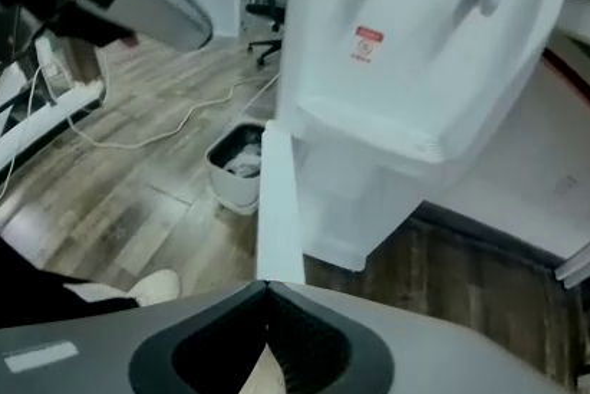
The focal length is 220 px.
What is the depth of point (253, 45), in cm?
183.7
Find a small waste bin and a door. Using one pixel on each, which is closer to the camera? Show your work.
Small waste bin: at (237, 164), depth ≈ 62.6 cm
Door: at (282, 209), depth ≈ 23.1 cm
Depths: 23.1 < 62.6
Answer: door
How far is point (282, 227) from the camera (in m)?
0.214
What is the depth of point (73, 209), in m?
0.589
